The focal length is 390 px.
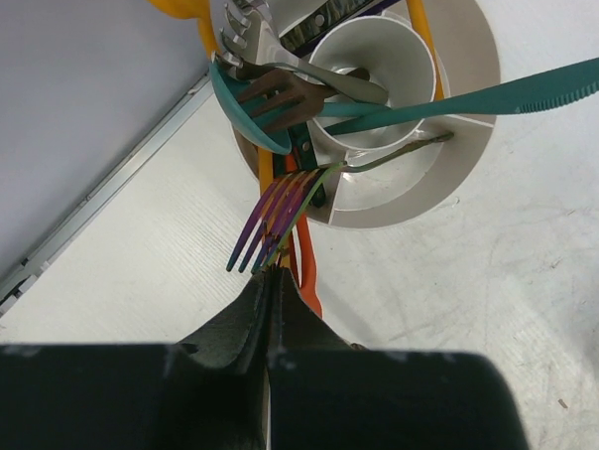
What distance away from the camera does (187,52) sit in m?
0.29

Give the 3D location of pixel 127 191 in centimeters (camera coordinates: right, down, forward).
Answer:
(-14.1, -2.8, 31.7)

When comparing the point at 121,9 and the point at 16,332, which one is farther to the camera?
the point at 16,332

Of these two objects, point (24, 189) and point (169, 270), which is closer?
point (24, 189)

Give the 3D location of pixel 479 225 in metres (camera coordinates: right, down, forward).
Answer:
(0.144, 0.000, 0.314)

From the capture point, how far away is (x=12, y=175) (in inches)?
9.75

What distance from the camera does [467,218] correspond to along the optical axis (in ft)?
1.03

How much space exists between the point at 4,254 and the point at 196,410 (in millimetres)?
372

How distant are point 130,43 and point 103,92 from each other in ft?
0.13

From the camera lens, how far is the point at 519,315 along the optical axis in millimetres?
325

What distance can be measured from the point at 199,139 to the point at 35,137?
0.11 metres

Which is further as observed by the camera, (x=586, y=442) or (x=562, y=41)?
(x=586, y=442)

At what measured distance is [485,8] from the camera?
0.29 meters

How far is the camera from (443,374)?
3.3cm

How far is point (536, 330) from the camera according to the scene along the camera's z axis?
32.6cm

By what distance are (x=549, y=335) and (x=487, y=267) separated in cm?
8.1

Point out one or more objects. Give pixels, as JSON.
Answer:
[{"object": "orange utensil", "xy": [305, 270]}, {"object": "iridescent fork", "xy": [275, 211]}]

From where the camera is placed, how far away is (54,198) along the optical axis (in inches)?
12.20
